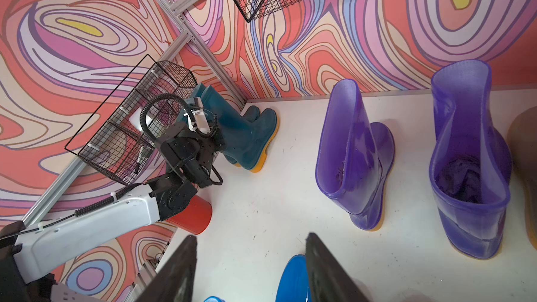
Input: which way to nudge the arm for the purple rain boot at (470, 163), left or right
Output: Right
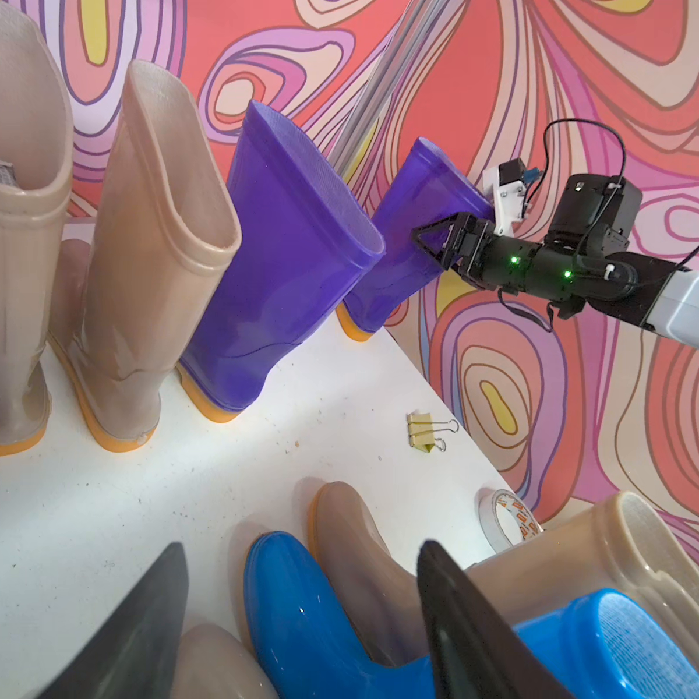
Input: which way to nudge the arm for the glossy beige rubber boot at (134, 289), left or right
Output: Left
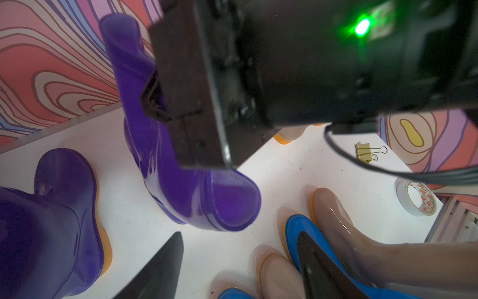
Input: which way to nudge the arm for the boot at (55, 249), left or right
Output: Left
